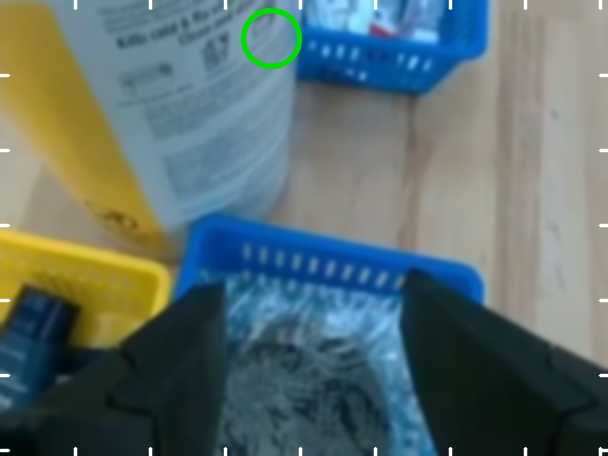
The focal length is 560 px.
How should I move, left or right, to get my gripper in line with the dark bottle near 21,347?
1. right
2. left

2.

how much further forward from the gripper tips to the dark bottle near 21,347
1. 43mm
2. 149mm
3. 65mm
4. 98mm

4.

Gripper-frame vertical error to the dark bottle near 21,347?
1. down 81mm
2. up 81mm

1.

